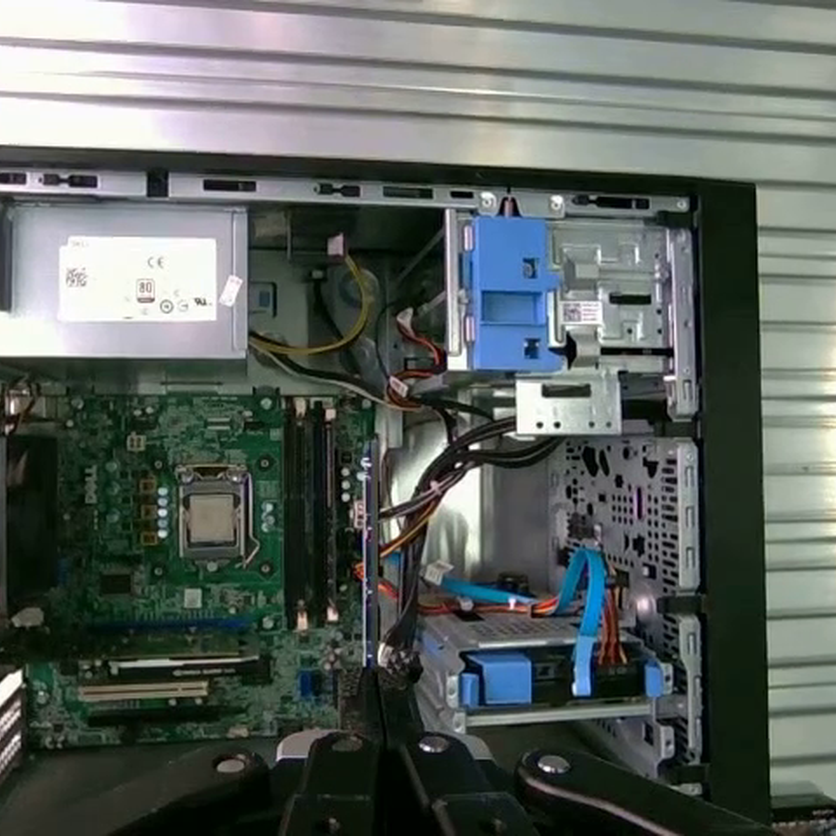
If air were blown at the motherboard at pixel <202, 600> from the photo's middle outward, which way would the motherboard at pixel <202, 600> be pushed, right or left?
left
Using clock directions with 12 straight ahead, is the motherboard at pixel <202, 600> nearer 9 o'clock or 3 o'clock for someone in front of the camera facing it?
3 o'clock
